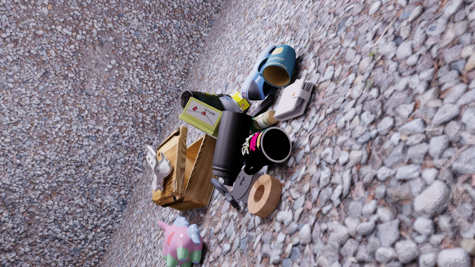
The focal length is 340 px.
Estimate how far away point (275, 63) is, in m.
0.929
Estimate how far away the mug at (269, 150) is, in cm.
79.3
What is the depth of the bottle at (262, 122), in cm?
94.7
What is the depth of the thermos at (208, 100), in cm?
125.0
